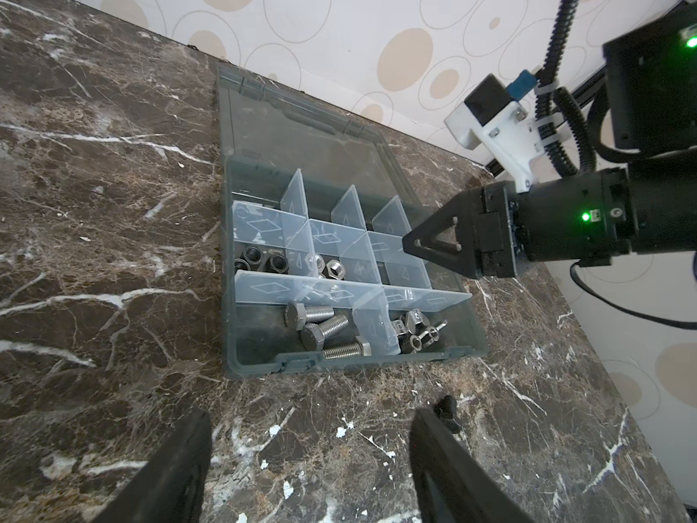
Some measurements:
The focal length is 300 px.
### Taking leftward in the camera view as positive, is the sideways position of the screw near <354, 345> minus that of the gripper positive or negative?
negative

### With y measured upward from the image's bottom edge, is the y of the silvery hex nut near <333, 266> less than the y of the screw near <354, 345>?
no

